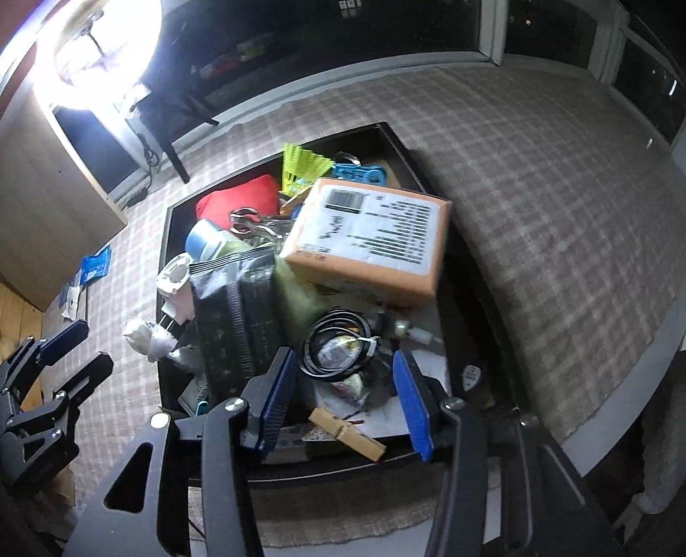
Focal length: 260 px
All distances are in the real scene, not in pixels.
Quick check: how far is the spot at pixel <512, 134> from the spot at pixel <431, 152>?
=> roughly 165 mm
Tell me the distance between the spot at pixel <494, 344> and the spot at pixel <466, 281>.
=> roughly 57 mm
Estimate, in the real 3D scene, the distance from the spot at pixel <196, 309> to the spot at pixel <428, 348>.
=> roughly 183 mm
Need depth of the spot at pixel <494, 344> from the camera.
=> roughly 176 mm
Quick one: depth of the spot at pixel <431, 152>?
=> roughly 312 mm
Which sits further from the lens, the spot at pixel <512, 134> or the spot at pixel <196, 309>?
=> the spot at pixel <512, 134>
How far off is the spot at pixel <311, 343> from whoever took this picture?
=> roughly 195 mm
Give me the range from the camera to the spot at pixel <466, 281>.
=> roughly 200 mm
